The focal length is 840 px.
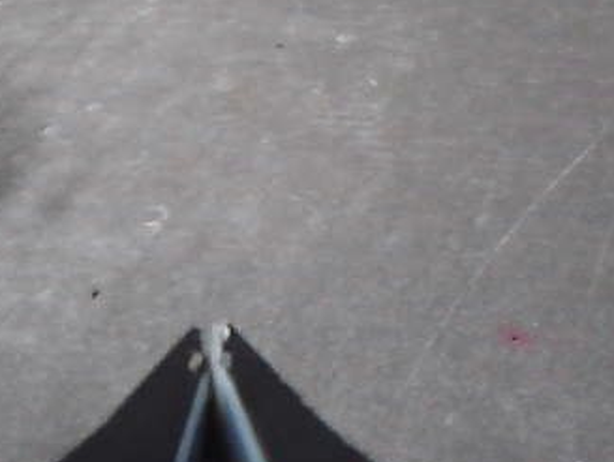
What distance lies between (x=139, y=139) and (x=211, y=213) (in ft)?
0.27

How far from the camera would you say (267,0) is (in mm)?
580

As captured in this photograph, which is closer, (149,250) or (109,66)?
(149,250)

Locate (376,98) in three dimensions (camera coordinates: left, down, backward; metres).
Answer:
(-0.037, -0.070, -0.451)

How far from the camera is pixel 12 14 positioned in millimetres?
602

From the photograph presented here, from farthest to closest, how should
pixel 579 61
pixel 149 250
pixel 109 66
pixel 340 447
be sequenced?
1. pixel 109 66
2. pixel 579 61
3. pixel 149 250
4. pixel 340 447

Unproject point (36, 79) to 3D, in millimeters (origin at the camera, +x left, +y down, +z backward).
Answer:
(167, -93, -505)

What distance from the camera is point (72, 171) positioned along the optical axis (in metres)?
0.41

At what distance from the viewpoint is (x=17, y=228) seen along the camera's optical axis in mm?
376

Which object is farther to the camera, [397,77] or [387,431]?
[397,77]

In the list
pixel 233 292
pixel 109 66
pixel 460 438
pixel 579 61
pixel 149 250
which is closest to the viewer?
pixel 460 438

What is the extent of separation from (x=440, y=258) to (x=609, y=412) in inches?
3.46

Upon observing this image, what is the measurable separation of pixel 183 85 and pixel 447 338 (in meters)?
0.25

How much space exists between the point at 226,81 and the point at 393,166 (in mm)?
134

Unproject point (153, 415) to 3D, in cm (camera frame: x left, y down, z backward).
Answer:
(1.8, 2.1, -9.7)

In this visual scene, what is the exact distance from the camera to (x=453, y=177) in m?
0.39

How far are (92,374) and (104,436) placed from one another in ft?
0.71

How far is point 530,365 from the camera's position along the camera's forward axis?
0.29 meters

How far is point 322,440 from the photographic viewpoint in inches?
3.74

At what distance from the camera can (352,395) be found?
0.29 m

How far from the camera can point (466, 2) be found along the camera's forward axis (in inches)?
21.55

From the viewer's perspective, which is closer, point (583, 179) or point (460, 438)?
point (460, 438)

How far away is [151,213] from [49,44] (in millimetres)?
230
